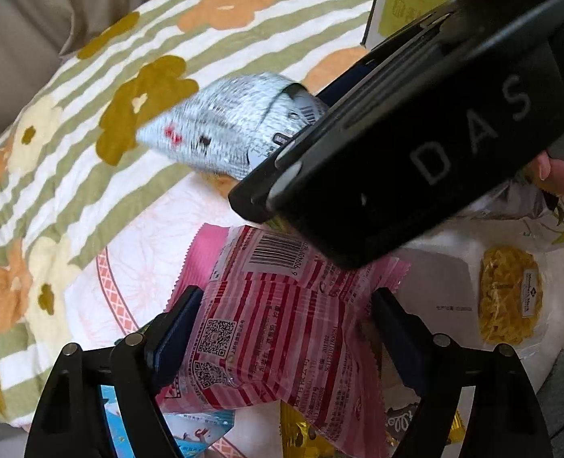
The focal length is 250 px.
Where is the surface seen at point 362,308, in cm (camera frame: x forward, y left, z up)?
(10.7, -3.7, -3.7)

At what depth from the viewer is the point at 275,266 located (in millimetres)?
107

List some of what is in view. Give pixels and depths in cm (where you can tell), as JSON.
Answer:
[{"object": "gold wrapper", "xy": [309, 457]}, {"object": "pale pillow", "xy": [135, 256], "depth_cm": 16.9}, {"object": "light blue packet", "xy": [196, 433]}, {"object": "pink striped packet", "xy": [289, 324], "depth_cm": 9.4}]

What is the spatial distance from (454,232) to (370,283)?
0.359ft

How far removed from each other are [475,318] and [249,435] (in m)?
0.172

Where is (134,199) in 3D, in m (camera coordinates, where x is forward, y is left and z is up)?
(0.348, 0.238, 0.046)

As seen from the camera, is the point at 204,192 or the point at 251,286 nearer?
the point at 251,286

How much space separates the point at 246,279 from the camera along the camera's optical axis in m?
0.105

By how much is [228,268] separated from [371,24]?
0.255 m

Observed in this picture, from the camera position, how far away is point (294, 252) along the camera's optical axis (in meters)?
0.109

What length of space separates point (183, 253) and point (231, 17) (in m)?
0.672

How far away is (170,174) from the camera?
1.189ft

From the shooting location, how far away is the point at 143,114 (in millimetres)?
412

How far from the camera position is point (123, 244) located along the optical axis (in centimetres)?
17.4

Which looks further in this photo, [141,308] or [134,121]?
[134,121]

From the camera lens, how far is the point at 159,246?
17.0cm

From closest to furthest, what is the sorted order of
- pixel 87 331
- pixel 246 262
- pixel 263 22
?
1. pixel 246 262
2. pixel 87 331
3. pixel 263 22

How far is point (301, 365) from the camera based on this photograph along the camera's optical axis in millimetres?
85
